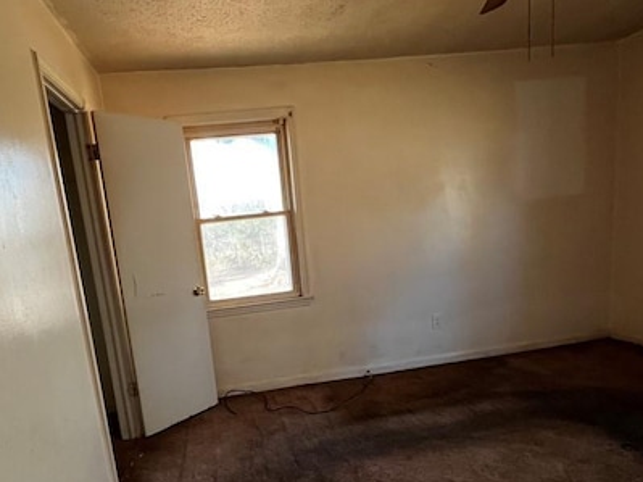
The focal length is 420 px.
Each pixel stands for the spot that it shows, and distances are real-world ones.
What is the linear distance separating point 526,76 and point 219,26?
2.48 meters

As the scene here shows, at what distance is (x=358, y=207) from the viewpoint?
132 inches

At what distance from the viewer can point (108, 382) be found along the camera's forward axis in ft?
8.90

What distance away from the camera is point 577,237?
388 centimetres

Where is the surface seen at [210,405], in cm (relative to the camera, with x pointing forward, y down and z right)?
(283, 120, -81)

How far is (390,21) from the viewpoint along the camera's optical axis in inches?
109

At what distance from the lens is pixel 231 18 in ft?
7.78

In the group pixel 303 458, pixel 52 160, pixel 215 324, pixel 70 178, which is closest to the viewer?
pixel 52 160

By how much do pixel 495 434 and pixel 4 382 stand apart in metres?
2.41

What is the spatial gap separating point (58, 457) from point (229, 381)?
6.08 feet

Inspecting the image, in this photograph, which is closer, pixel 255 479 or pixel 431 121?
pixel 255 479

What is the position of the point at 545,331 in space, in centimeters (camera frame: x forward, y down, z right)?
(384, 82, 191)

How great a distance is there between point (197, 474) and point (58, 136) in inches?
86.3

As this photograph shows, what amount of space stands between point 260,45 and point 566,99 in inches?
99.4

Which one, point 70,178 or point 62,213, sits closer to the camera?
point 62,213

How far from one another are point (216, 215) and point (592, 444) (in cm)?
266

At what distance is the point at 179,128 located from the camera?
2.78 metres

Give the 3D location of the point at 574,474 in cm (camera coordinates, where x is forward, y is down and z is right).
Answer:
(199, 111, 117)

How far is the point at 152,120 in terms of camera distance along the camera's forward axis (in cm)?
262

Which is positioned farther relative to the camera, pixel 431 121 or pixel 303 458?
pixel 431 121

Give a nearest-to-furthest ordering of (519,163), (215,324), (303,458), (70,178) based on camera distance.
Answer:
(303,458) → (70,178) → (215,324) → (519,163)

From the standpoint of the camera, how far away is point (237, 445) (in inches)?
91.6

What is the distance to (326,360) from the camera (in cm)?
332
